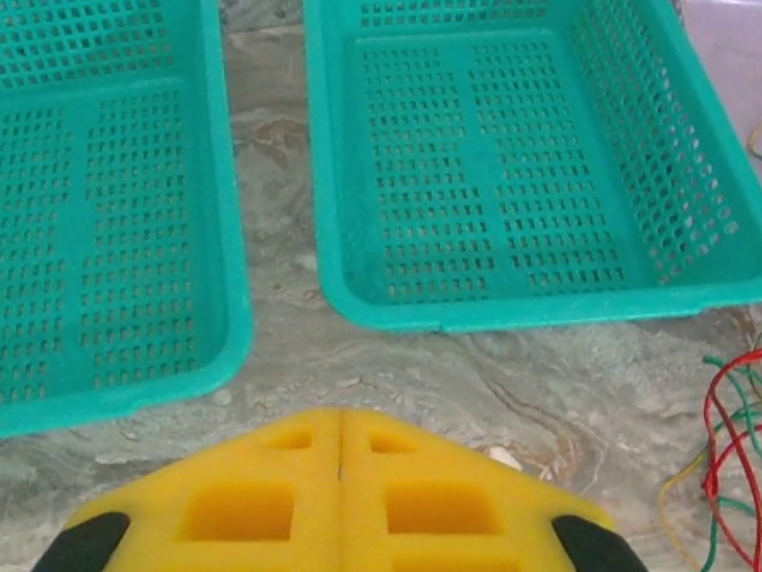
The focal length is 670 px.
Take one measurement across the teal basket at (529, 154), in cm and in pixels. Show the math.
Real span ≈ 25.9 cm
Opposite edges: (313, 130), (718, 102)
Span in pixels = √((718 − 313)² + (130 − 102)²) = 406 px
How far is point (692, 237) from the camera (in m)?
0.430
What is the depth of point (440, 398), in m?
0.433
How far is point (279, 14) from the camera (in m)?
0.617
